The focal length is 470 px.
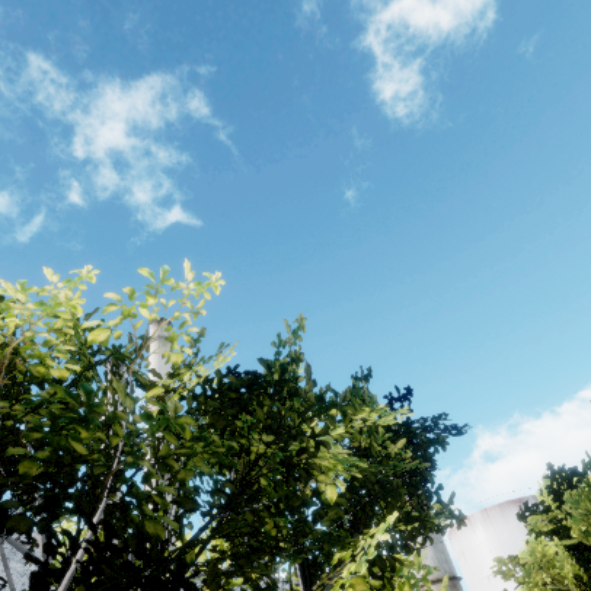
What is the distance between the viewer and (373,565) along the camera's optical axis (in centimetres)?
888

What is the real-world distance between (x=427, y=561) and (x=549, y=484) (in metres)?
56.7

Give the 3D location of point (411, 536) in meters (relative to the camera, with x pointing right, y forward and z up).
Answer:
(2.29, 8.96, -4.91)

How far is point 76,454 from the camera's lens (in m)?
3.62

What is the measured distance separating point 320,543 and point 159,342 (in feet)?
93.2

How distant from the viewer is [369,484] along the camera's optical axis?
30.0 ft

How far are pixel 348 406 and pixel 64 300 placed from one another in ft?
9.44

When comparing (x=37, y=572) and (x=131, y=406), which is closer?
(x=131, y=406)

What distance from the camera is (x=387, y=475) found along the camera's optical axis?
10147 mm

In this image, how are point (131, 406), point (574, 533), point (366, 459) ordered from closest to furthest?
point (131, 406), point (366, 459), point (574, 533)

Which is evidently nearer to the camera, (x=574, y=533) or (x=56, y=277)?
(x=56, y=277)

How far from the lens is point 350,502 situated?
30.6 ft

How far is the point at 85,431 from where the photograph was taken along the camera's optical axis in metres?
3.99

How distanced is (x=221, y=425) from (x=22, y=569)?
9.03 meters

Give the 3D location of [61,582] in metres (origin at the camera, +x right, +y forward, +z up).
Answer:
(-2.37, 4.21, -2.94)

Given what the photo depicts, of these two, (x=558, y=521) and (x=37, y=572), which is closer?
(x=37, y=572)

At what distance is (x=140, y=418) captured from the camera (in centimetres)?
389

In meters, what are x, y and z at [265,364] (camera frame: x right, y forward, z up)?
(-0.35, 5.17, -0.84)

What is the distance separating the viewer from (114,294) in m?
4.43

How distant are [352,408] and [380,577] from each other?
7333mm

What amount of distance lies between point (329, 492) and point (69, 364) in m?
4.71

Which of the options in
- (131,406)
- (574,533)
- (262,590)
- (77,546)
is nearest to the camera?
(131,406)

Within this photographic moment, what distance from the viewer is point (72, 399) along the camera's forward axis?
154 inches
